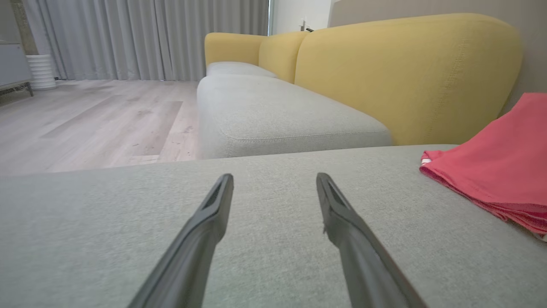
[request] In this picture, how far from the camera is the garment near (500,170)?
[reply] 23.3cm
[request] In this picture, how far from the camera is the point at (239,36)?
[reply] 237.8cm
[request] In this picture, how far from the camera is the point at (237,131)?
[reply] 50.5cm
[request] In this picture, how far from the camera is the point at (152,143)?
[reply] 116.9cm
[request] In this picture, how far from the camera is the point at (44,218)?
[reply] 17.5cm
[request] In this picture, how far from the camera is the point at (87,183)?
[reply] 23.3cm
